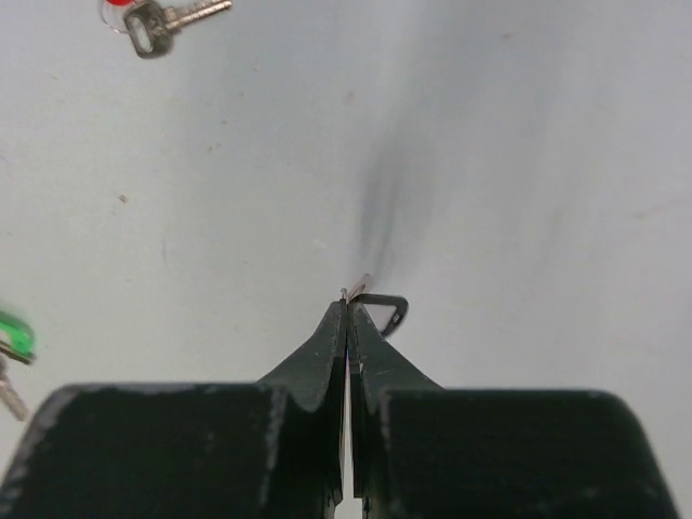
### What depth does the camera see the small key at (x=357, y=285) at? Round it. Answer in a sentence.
I'd estimate 23 centimetres.

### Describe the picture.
A black two-jawed gripper is closed at a small object with a dark, open frame on a pale surface, with a key and a red item at the top left and a green item at the left edge.

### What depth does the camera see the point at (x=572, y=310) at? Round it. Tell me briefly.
Maybe 22 centimetres.

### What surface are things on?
A scuffed, light grey surface

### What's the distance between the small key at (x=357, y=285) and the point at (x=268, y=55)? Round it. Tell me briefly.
Around 12 centimetres, point to point.

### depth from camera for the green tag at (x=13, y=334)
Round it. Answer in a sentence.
The green tag at (x=13, y=334) sits about 25 centimetres away.

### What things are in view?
A metal key on a ring with something red, a bright green item with a metal piece beside it, a small dark-framed object at the gripper's tips, and the black gripper jaws.

